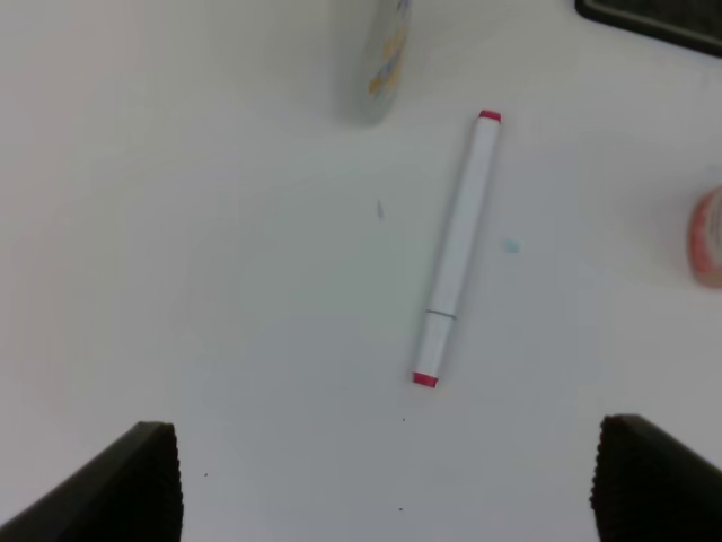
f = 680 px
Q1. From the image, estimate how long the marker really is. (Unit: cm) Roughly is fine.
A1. 13 cm.

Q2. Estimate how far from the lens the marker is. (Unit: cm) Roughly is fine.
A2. 31 cm.

